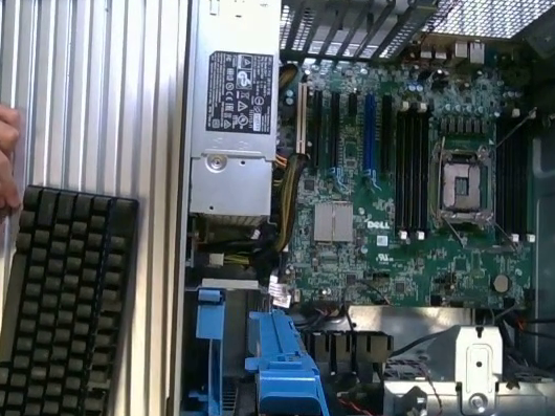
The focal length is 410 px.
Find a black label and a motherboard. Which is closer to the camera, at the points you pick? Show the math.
Black label: at (240, 78), depth ≈ 32.5 cm
Motherboard: at (415, 211), depth ≈ 48.1 cm
Compare the depths: 32.5 < 48.1
Closer to the camera: black label
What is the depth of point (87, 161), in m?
0.48
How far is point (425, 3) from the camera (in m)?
0.38
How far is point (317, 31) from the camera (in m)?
0.43
